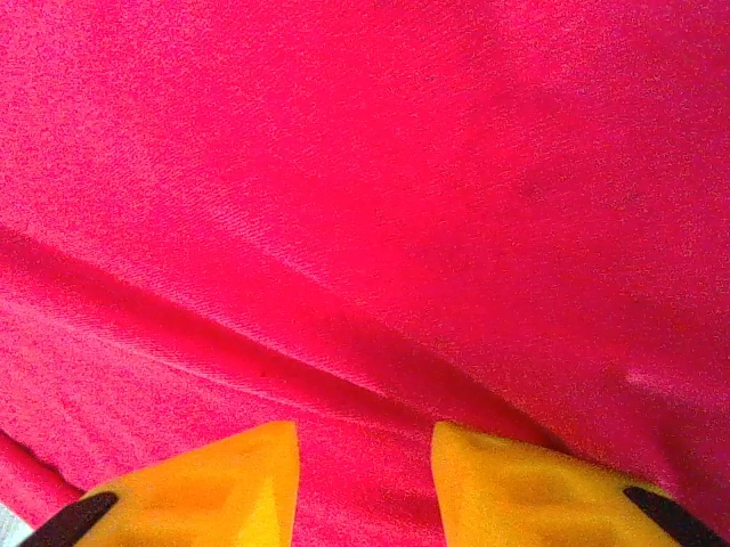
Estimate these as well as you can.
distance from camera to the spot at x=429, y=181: 75 mm.
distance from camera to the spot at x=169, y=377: 143 mm.
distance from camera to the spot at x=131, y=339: 139 mm.
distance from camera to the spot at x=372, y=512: 117 mm.
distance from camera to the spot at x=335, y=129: 81 mm.
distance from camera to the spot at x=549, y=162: 65 mm.
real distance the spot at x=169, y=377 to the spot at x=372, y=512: 75 mm.
